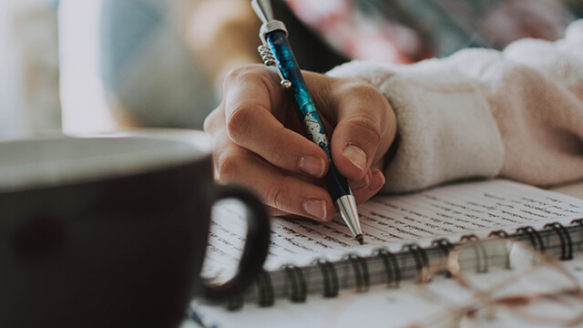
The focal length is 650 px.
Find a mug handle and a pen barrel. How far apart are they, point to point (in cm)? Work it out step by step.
Mug handle: pixel (250, 244), depth ≈ 22.4 cm
Pen barrel: pixel (305, 108), depth ≈ 32.6 cm
Difference across the image ≈ 5.9 cm
Depth difference = 32.6 - 22.4 = 10.2 cm
Straight-line distance = √(difference across the image² + depth difference²) = √(5.9² + 10.2²) = 11.8 cm
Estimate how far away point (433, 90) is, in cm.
40.7
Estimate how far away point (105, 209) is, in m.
0.187
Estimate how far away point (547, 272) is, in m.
0.246
